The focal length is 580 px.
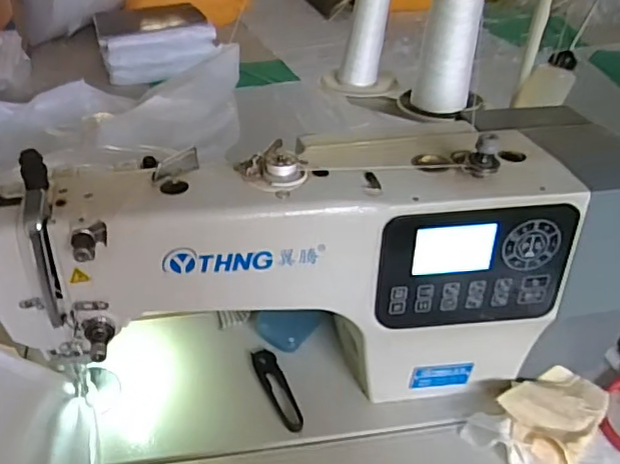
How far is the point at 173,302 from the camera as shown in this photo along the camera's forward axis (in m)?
0.45

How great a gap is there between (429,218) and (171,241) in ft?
0.62

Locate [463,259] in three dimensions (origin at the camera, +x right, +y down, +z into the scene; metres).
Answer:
(0.115, 0.021, 0.473)

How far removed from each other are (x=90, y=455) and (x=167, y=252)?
0.670 ft

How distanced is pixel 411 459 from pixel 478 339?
0.12 metres

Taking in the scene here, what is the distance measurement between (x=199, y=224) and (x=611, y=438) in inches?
16.34

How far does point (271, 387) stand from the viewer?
0.56 meters

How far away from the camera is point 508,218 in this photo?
0.46 meters

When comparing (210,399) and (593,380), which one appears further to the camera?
(593,380)

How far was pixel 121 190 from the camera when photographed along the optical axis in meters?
0.43

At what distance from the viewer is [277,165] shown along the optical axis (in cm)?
44.6

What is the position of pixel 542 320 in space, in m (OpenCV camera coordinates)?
(0.193, 0.075, 0.533)

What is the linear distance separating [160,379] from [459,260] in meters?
0.31

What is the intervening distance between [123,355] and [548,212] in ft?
1.35

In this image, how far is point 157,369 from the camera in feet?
1.90

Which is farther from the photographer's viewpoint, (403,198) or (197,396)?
(197,396)

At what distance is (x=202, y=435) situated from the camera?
534 millimetres

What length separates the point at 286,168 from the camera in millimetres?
447

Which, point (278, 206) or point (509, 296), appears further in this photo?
point (509, 296)

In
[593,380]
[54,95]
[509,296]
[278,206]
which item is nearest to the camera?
[278,206]

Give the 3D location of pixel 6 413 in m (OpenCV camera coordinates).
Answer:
(-0.254, 0.153, 0.454)

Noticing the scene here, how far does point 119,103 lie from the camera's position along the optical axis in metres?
2.32

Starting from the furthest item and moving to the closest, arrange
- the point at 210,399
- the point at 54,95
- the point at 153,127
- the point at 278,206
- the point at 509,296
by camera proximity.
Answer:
1. the point at 54,95
2. the point at 153,127
3. the point at 210,399
4. the point at 509,296
5. the point at 278,206
